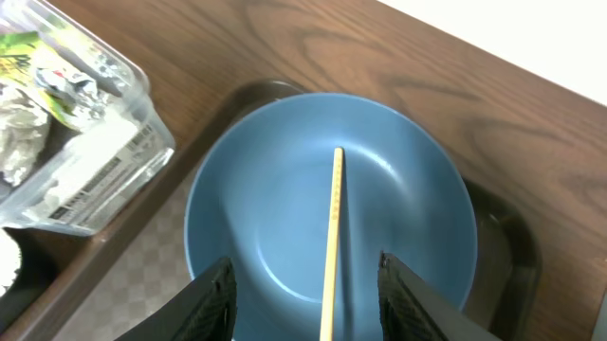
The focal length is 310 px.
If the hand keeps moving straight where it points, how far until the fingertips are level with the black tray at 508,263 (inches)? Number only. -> 5.0
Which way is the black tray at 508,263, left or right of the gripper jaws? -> right
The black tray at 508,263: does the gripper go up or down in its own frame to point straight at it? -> down
